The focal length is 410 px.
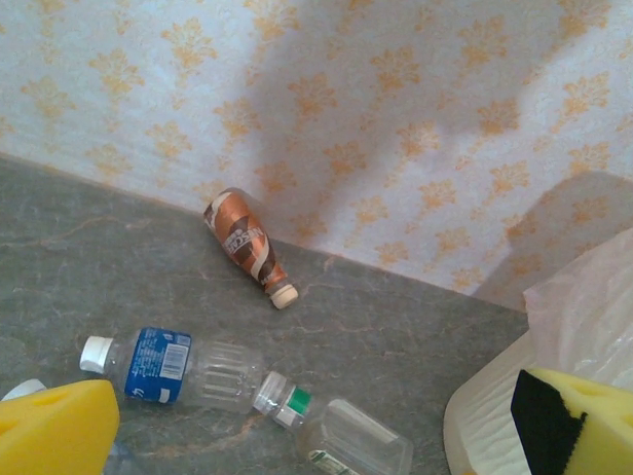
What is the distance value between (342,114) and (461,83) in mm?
138

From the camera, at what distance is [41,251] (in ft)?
1.442

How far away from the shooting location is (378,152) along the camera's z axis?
20.44 inches

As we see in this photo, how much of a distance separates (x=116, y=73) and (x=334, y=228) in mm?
343

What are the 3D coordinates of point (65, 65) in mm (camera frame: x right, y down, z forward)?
(-281, -192, 443)

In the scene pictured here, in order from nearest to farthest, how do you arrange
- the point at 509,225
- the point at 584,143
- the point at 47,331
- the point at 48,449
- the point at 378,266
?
the point at 48,449 → the point at 47,331 → the point at 584,143 → the point at 509,225 → the point at 378,266

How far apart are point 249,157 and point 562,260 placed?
1.702ft

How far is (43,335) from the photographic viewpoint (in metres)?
0.381

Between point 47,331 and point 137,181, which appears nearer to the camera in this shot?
point 47,331

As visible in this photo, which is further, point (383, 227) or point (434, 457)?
point (383, 227)

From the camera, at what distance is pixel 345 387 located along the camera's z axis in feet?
1.580

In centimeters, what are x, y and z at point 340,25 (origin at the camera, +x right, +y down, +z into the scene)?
(2.5, -21.9, 41.8)

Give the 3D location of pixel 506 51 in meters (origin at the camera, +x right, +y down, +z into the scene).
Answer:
(0.203, -0.198, 0.435)

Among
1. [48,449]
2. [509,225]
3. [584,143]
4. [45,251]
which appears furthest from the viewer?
[509,225]

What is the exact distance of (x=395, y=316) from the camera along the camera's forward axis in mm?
598

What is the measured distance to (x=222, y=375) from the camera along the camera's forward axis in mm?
367

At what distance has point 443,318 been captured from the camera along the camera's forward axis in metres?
0.640

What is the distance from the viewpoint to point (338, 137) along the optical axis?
1.654ft

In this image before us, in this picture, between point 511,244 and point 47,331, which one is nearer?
point 47,331

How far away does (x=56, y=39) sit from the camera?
42.5 centimetres

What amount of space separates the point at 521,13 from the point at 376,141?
7.67 inches

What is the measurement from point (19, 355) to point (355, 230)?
43.0 centimetres

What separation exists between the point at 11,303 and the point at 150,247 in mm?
156
